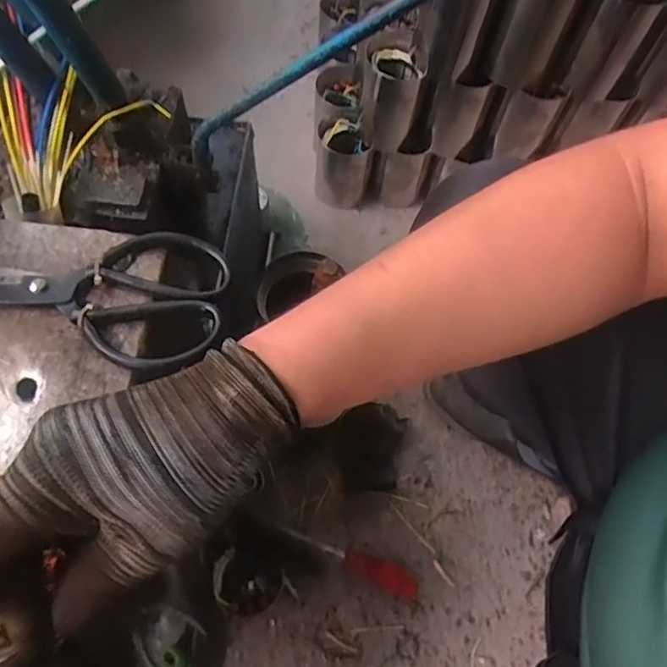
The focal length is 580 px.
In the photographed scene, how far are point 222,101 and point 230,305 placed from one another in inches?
21.80

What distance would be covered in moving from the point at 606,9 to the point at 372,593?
748 mm

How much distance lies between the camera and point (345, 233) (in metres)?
0.971

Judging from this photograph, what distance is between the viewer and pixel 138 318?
38.1 cm

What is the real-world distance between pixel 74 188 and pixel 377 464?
0.510m

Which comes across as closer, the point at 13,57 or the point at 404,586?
the point at 13,57

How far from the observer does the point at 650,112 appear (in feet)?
2.543

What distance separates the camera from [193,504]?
0.244 metres

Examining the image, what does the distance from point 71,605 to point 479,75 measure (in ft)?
2.464

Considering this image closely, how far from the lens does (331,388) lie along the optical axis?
276mm

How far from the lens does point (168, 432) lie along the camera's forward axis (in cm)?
24.3

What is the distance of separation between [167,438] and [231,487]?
36 millimetres

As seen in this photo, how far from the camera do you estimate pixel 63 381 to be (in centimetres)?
36.2

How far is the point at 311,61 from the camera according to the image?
1.378 feet

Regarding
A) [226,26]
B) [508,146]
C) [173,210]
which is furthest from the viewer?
[226,26]

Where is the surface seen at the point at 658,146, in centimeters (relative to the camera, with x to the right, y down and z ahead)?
(16.6, -9.5, 29.7)

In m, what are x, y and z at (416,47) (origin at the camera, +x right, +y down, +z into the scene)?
(0.112, -0.387, 0.788)

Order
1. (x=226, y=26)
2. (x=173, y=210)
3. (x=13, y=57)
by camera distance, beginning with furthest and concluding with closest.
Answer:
(x=226, y=26) > (x=173, y=210) > (x=13, y=57)

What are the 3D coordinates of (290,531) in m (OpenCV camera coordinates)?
(-0.053, 0.246, 0.725)

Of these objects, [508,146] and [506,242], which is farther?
[508,146]

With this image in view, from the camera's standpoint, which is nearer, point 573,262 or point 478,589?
point 573,262

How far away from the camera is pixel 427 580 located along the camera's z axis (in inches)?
29.12

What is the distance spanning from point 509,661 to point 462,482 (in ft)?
0.714
